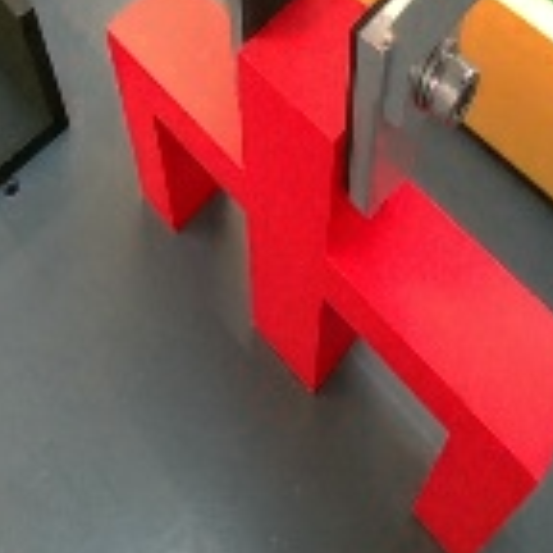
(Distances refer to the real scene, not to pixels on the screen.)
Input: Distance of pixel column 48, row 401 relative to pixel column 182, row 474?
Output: approx 5.2 cm
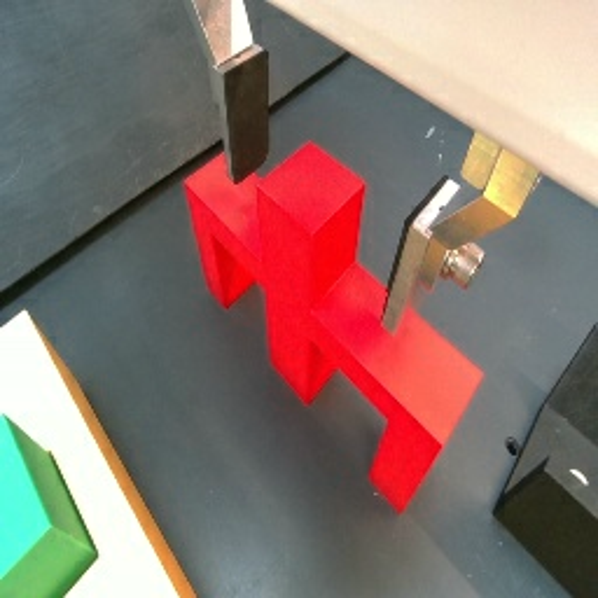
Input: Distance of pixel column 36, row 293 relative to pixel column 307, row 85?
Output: approx 27.7 cm
